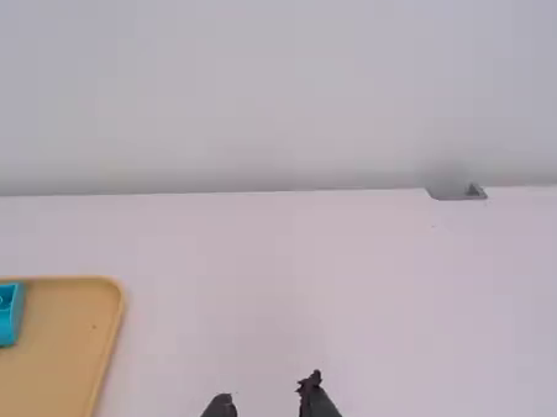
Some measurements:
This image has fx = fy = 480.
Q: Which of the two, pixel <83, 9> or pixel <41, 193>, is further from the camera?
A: Pixel <41, 193>
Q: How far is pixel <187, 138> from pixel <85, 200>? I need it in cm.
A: Around 13.6 cm
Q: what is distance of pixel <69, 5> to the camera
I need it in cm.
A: Around 49.0 cm
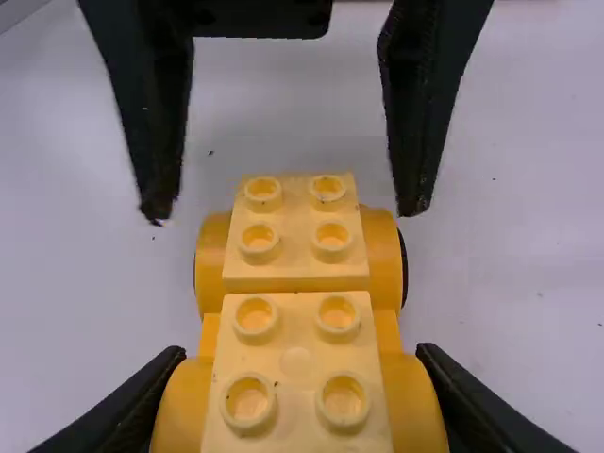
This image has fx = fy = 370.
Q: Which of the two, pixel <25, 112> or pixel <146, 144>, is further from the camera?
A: Pixel <25, 112>
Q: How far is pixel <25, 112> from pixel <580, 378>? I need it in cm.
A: Around 29.0 cm
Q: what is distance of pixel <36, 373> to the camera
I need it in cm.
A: Around 11.1 cm
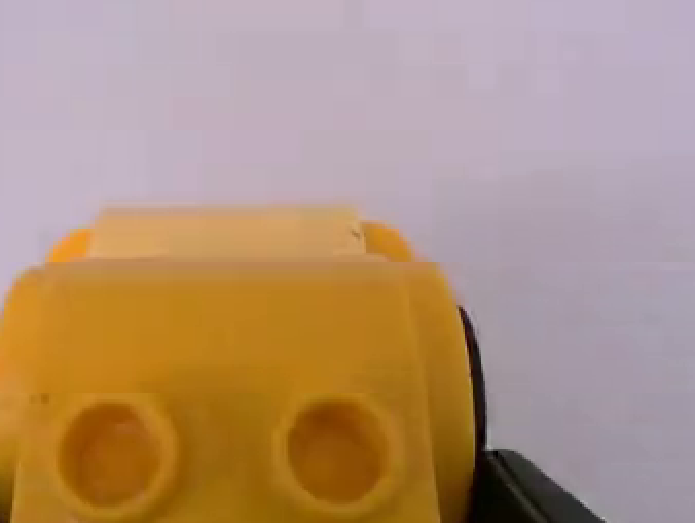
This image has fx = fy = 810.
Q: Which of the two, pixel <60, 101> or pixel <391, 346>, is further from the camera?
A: Pixel <60, 101>
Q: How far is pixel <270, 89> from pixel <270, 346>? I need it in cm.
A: Around 12.6 cm
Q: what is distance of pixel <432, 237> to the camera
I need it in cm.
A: Around 19.1 cm
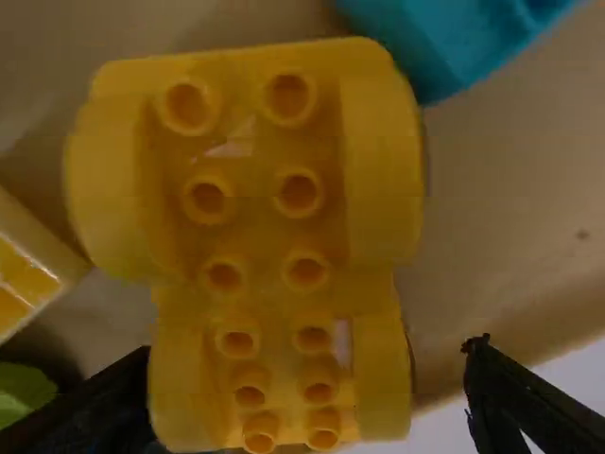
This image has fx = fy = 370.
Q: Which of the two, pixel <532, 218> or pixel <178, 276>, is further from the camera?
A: Pixel <532, 218>
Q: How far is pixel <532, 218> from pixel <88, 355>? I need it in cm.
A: Around 13.2 cm
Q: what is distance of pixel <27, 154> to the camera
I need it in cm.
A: Around 8.6 cm
